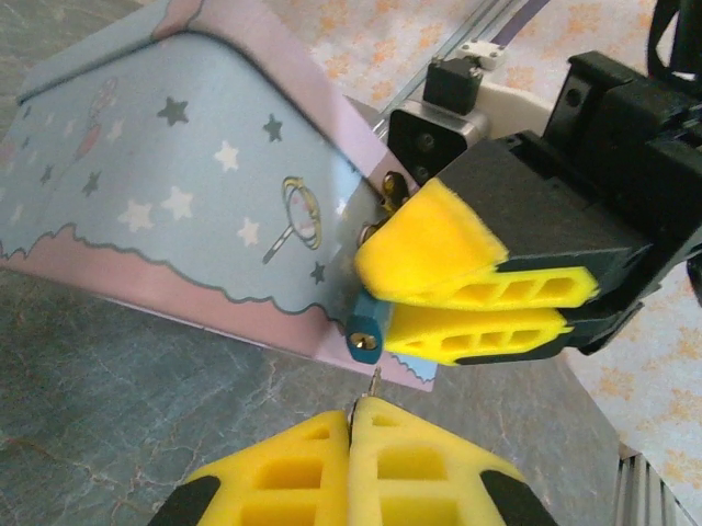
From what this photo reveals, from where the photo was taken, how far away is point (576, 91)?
5.60 inches

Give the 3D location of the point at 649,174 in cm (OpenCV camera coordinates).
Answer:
(8.5, -2.5, 12.0)

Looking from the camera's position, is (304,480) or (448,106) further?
(448,106)

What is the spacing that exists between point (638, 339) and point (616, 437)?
0.153 metres

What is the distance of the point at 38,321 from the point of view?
0.641 ft

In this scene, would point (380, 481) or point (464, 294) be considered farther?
point (464, 294)

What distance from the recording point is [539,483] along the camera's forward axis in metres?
0.406

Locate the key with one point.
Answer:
(376, 384)

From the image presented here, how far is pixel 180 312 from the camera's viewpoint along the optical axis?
0.300ft

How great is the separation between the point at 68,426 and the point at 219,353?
8.6cm

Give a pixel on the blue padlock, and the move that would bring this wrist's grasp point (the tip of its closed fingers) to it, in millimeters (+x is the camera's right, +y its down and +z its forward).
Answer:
(365, 326), offset (4, -18, 23)

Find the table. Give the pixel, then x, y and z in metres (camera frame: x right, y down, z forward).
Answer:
[110, 373], at (-0.112, 0.052, 0.203)

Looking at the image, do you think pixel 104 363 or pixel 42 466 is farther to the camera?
pixel 104 363

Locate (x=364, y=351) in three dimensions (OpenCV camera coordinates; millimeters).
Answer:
(5, 25, 124)

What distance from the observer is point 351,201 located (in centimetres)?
13.2

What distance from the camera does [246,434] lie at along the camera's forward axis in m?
0.232

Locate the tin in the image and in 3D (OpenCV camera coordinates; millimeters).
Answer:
(165, 186), at (-36, -16, 86)

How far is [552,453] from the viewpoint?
46.3 cm

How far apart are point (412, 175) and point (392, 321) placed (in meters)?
0.098

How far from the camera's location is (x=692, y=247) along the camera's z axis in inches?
4.81

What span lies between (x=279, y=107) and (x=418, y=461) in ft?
0.278
